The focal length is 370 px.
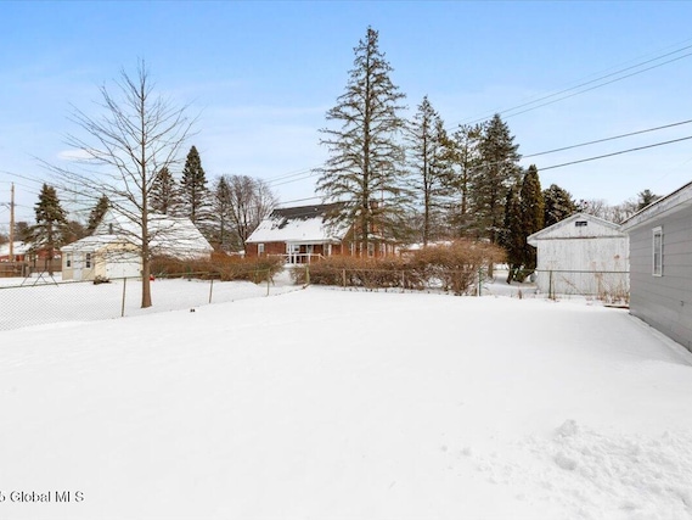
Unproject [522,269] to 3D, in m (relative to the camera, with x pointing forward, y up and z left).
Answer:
(24.76, -0.64, -11.80)

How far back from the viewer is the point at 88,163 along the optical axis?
13505 millimetres

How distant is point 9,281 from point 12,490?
32540 mm

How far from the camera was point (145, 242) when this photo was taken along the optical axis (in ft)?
47.8

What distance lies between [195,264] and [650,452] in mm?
25685

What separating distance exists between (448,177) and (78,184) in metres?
22.4

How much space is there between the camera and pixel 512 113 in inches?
851

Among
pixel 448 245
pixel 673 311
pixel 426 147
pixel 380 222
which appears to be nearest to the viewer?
pixel 673 311

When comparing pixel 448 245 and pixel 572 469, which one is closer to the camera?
pixel 572 469

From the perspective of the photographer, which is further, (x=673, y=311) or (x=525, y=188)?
(x=525, y=188)

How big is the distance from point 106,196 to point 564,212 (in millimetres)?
28601

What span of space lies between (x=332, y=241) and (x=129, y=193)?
1607 cm

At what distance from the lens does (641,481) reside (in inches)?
95.3

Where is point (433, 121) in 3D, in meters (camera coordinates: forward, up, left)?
(27.60, 10.30, -6.53)

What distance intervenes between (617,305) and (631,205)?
4256cm

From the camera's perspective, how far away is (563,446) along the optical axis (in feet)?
9.62

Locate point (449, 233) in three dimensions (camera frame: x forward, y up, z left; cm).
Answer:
(2747, 199, -766)

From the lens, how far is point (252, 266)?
2292 centimetres

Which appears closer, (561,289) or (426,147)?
(561,289)

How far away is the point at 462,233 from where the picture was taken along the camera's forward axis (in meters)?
28.2

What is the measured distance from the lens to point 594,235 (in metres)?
18.0

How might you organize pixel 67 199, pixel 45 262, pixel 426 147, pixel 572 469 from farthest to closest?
1. pixel 45 262
2. pixel 426 147
3. pixel 67 199
4. pixel 572 469

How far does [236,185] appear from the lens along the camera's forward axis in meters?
46.9
